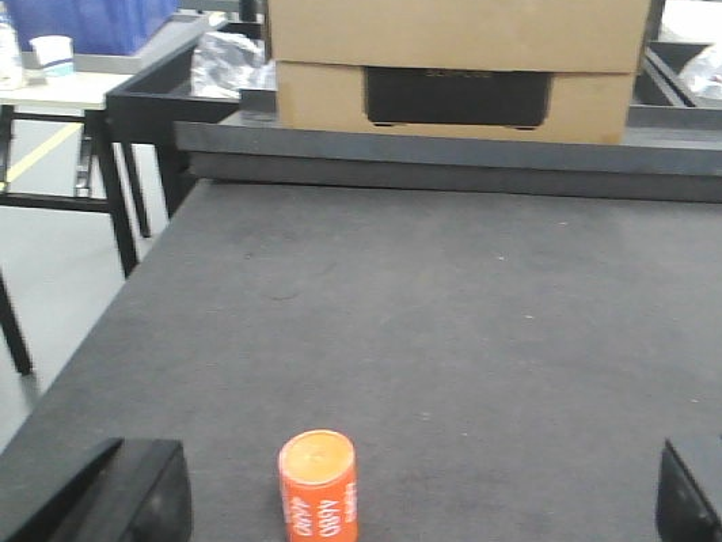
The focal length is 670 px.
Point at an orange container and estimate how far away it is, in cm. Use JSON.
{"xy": [318, 459], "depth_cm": 41.7}
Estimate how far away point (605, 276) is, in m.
0.754
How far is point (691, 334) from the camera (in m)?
0.669
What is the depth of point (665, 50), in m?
1.726
